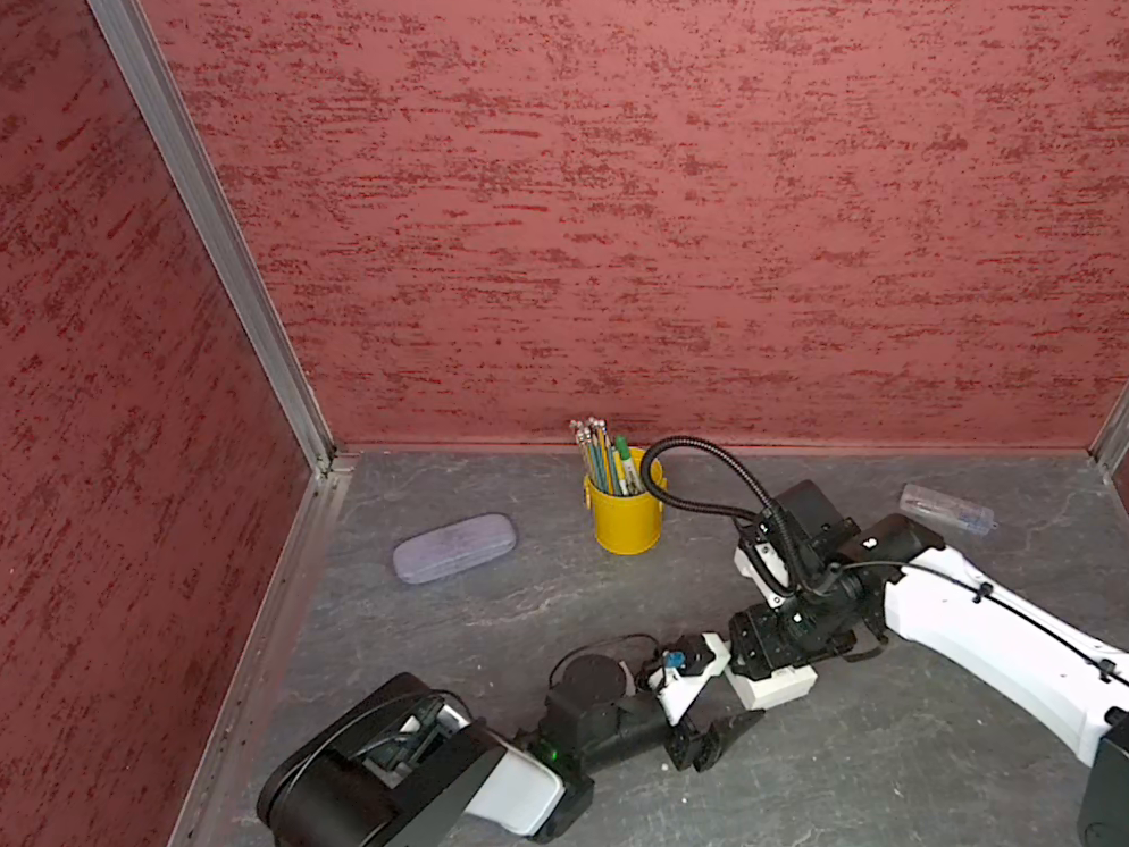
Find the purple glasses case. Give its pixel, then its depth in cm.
(433, 552), 107.4 cm
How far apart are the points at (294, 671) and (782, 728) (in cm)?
59.3
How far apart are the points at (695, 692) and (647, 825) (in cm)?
20.0
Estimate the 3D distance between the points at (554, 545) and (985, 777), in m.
0.608
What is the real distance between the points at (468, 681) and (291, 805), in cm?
50.6
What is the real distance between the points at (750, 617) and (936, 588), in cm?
22.8
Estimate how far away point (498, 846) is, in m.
0.866
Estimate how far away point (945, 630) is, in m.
0.582
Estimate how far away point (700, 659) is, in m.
0.747
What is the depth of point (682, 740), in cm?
79.8
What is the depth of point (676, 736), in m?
0.809
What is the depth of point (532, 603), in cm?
106.6
